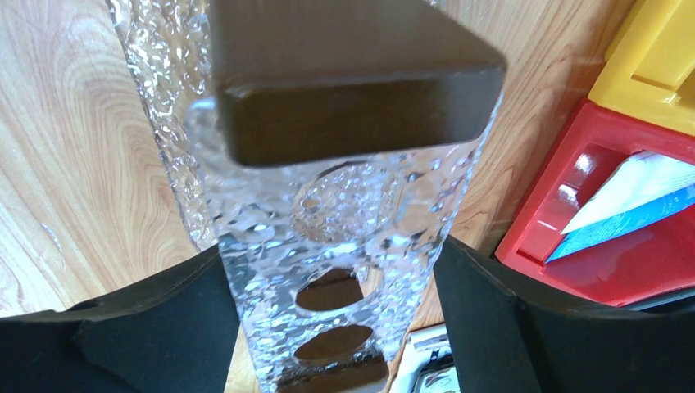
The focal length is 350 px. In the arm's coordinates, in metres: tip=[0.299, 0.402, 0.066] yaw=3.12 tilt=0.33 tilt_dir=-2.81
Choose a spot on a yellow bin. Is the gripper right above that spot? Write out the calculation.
Yellow bin: at (642, 89)
Spot straight below the gripper: (329, 236)
Error right in the image ≈ 0.140 m
Error up in the image ≈ 0.044 m
Image right, in the arm's axes = (cos(yaw), sin(yaw)) = (cos(3.12), sin(3.12)) = (-1.000, 0.022)
Image up, in the arm's axes = (-sin(yaw), cos(yaw)) = (-0.022, -1.000)
Move = error right · image right + error up · image up = 0.140 · (-1.000, 0.022) + 0.044 · (-0.022, -1.000) = (-0.141, -0.041) m
New position = tip + move = (0.299, 0.402) + (-0.141, -0.041) = (0.158, 0.361) m
Distance to move = √((-0.141)² + (-0.041)²) = 0.147 m
Lined up (within 0.02 m)? 0.147 ≥ 0.02, so no
